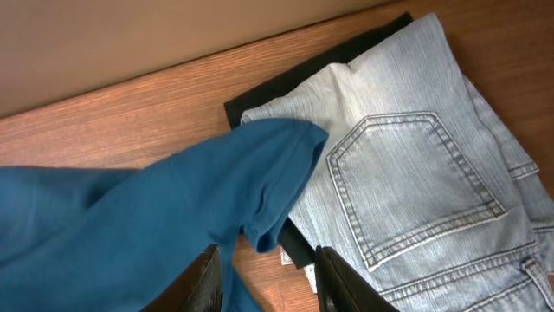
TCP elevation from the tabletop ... 23.3 cm.
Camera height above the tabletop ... 33.1 cm.
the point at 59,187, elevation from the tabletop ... 2.4 cm.
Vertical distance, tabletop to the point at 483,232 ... 7.5 cm.
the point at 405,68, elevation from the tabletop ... 7.1 cm.
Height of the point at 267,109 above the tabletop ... 6.8 cm.
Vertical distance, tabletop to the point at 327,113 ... 5.1 cm.
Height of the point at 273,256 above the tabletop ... 0.0 cm.
